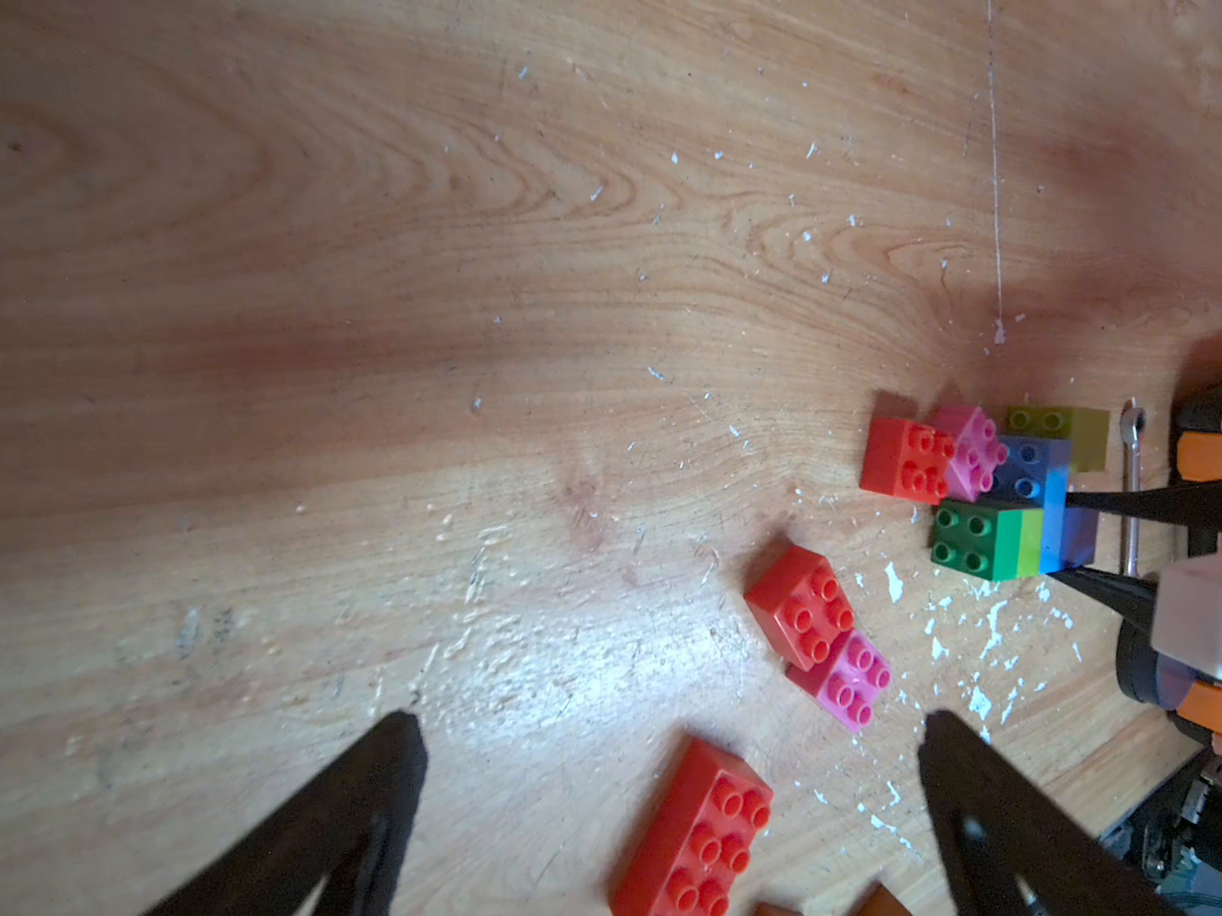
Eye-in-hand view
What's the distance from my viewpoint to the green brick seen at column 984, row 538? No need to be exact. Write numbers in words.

twenty-four centimetres

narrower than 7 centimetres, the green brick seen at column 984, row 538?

yes

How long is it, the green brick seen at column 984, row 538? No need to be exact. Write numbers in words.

five centimetres

